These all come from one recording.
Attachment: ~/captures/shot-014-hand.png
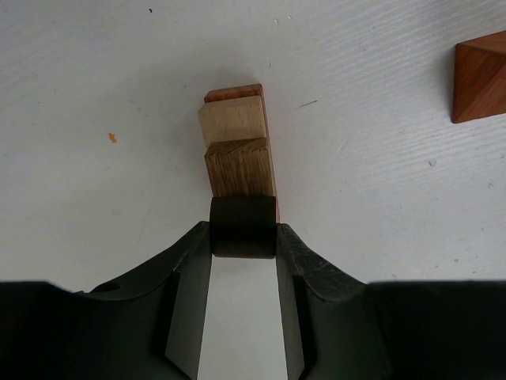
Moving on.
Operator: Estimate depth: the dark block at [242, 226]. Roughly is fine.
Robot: 14 cm
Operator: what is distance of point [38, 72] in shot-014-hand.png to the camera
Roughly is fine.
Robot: 17 cm
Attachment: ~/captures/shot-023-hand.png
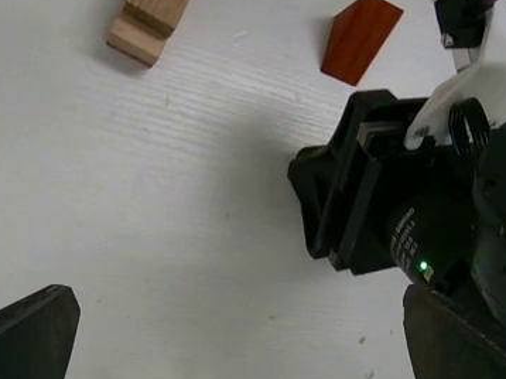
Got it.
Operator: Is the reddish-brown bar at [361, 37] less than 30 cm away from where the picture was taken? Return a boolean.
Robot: False
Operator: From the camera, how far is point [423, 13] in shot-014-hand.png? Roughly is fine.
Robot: 14 cm
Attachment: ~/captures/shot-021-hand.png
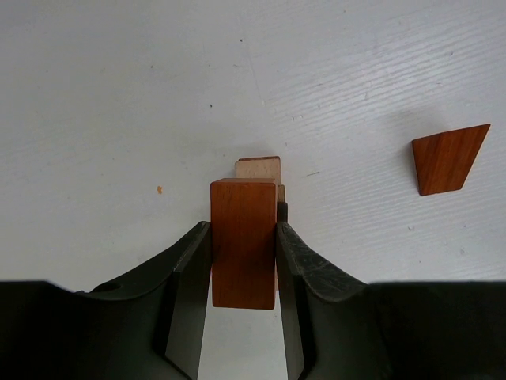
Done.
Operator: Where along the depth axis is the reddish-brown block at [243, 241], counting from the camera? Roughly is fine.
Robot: 14 cm
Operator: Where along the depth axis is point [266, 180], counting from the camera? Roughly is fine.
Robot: 15 cm
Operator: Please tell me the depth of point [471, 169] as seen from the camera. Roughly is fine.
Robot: 22 cm
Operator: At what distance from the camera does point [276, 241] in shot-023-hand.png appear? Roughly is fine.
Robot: 36 cm
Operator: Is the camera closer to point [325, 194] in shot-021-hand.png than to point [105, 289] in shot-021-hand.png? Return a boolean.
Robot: False
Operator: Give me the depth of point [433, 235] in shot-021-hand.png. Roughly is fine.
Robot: 23 cm
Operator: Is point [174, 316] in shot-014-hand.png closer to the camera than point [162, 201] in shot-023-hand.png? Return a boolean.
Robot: True
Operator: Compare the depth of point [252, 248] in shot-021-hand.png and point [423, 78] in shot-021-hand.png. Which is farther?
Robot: Point [423, 78] in shot-021-hand.png
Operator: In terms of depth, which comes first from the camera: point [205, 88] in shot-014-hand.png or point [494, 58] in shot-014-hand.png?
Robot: Point [494, 58] in shot-014-hand.png
